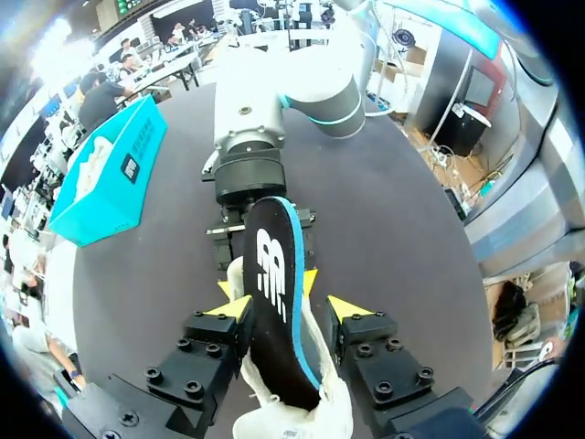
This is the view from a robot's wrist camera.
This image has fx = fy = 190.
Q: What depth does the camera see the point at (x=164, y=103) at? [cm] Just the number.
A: 57.7
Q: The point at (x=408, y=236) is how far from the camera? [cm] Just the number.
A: 27.8
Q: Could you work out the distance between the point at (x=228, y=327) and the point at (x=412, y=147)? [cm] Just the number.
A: 49.8
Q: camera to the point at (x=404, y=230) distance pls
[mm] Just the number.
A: 283
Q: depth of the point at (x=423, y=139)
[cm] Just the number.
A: 150.1
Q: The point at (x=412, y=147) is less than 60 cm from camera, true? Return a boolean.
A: True
